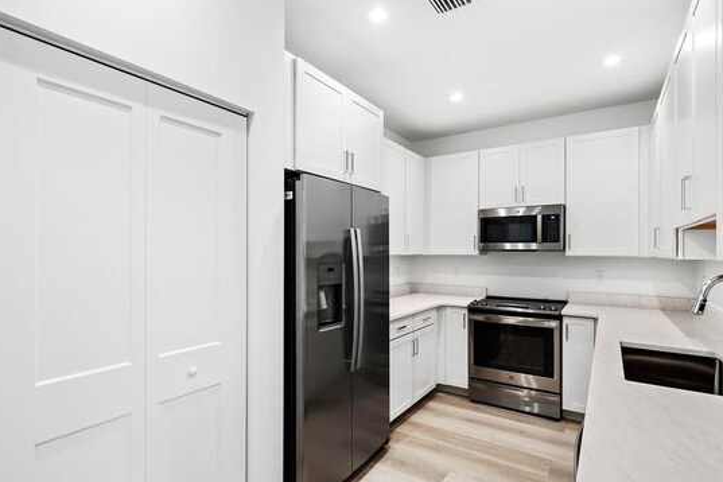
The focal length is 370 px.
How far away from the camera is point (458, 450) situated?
262 centimetres

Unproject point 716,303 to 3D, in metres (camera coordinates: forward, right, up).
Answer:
(2.42, 2.35, -0.42)

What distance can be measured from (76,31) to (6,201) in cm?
57

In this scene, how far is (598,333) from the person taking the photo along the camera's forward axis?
7.38 ft

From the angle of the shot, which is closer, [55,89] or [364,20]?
[55,89]

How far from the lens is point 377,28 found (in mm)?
2333

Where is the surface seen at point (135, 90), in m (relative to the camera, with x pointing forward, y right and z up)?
(1.41, -0.83, 0.55)

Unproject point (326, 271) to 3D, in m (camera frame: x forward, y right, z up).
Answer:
(2.07, -0.19, -0.17)

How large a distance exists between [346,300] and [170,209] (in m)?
1.05

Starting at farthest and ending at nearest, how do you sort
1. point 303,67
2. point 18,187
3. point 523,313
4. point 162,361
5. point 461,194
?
1. point 461,194
2. point 523,313
3. point 303,67
4. point 162,361
5. point 18,187

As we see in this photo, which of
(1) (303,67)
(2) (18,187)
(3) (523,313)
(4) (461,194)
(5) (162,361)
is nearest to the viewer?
(2) (18,187)

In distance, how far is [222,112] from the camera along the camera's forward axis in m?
1.72

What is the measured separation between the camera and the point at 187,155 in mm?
1581

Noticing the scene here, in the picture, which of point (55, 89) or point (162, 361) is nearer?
point (55, 89)

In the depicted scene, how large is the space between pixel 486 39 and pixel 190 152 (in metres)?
1.95

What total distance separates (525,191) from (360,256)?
2.19m

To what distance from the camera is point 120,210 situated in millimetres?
1367

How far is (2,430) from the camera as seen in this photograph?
1.09 m

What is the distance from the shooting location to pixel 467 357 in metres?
3.51

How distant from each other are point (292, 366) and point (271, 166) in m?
1.03

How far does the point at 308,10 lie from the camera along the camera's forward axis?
7.13 feet

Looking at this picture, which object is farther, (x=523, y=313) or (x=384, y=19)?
(x=523, y=313)

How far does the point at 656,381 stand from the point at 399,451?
1.64 m
